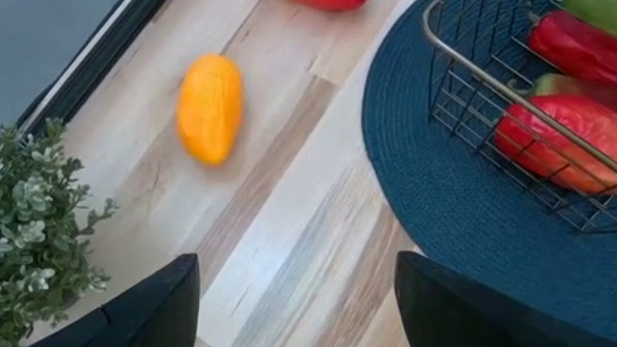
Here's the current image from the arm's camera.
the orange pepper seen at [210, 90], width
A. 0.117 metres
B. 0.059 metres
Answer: B
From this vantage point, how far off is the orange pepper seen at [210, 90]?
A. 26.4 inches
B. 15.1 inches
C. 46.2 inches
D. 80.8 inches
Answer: B
